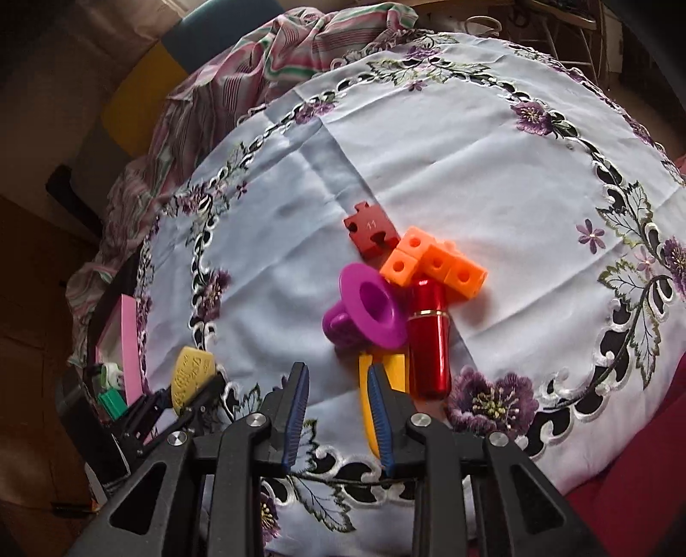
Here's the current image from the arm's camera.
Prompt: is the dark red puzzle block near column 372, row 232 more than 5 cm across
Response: No.

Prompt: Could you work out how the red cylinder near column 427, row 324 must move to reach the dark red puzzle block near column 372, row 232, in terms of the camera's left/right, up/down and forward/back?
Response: Left: 2.5 cm, up: 6.3 cm, forward: 4.6 cm.

